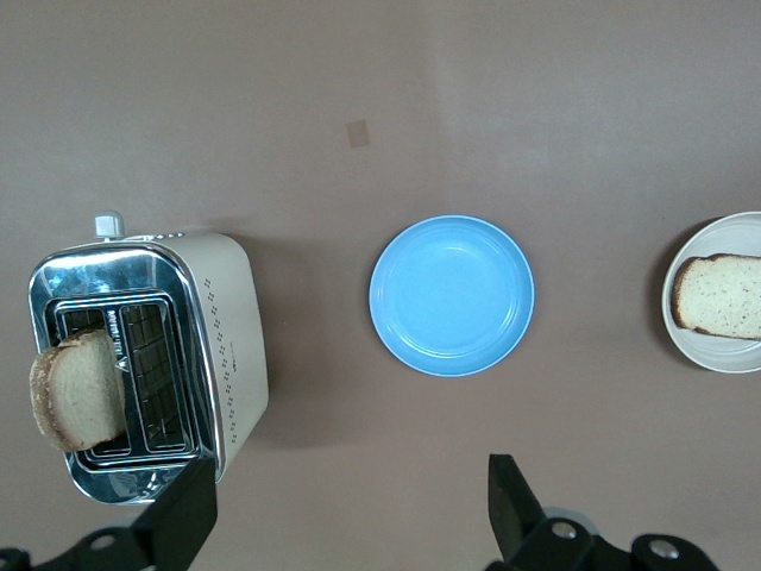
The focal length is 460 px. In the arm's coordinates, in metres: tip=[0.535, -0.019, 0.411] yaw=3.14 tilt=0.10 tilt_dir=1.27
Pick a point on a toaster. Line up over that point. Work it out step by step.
Toaster: at (173, 296)
Where the gripper would land: (385, 280)
Offset right in the picture ≈ -0.180 m
Offset up in the picture ≈ 0.016 m, after correcting for the viewing angle (in raw pixels, the point is below the landing spot)
Picture right, in the arm's axes = (cos(yaw), sin(yaw)) = (cos(3.14), sin(3.14)) = (-1.000, 0.002)
Picture up, in the arm's axes = (-sin(yaw), cos(yaw)) = (-0.002, -1.000)
Move = offset right × picture right + offset up × picture up = -0.180 × (-1.000, 0.002) + 0.016 × (-0.002, -1.000) = (0.180, -0.016) m
New position = tip + move = (0.535, -0.019) + (0.180, -0.016) = (0.715, -0.035) m
Length of the move = √(0.180² + (-0.016)²) = 0.181 m
Already lined up (within 0.02 m)? 0.181 ≥ 0.02, so no
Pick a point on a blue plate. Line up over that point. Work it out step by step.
Blue plate: at (453, 282)
Where the gripper would land: (385, 280)
Offset right in the picture ≈ 0.083 m
Offset up in the picture ≈ -0.006 m
Picture right, in the arm's axes = (cos(yaw), sin(yaw)) = (cos(3.14), sin(3.14)) = (-1.000, 0.002)
Picture up, in the arm's axes = (-sin(yaw), cos(yaw)) = (-0.002, -1.000)
Move = offset right × picture right + offset up × picture up = 0.083 × (-1.000, 0.002) + (-0.006) × (-0.002, -1.000) = (-0.083, 0.006) m
New position = tip + move = (0.535, -0.019) + (-0.083, 0.006) = (0.452, -0.013) m
Length of the move = √((-0.083)² + 0.006²) = 0.083 m
Already lined up (within 0.02 m)? 0.083 ≥ 0.02, so no
